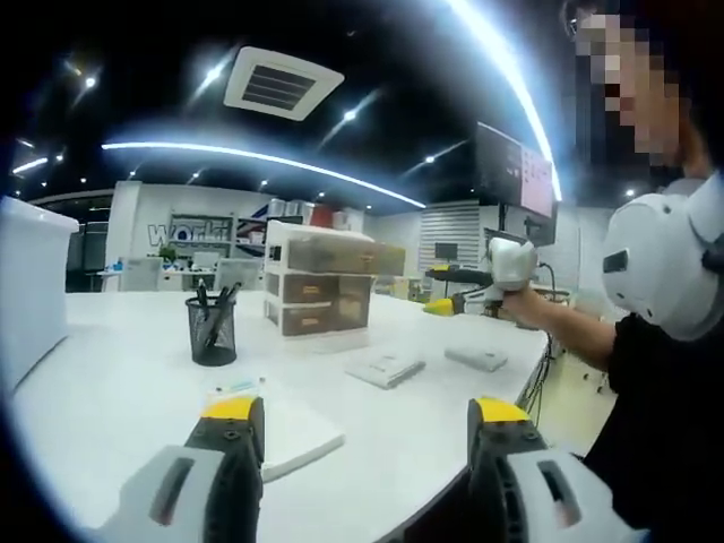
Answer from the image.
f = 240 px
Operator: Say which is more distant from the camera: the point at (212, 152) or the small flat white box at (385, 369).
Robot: the point at (212, 152)
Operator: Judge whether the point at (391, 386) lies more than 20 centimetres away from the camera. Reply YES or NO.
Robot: YES
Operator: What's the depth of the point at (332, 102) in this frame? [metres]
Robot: 2.155 metres
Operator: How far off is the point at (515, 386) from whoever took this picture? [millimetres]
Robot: 300 millimetres
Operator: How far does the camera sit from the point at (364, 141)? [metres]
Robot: 3.086 metres
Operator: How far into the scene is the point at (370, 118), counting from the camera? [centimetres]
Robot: 247.7 centimetres
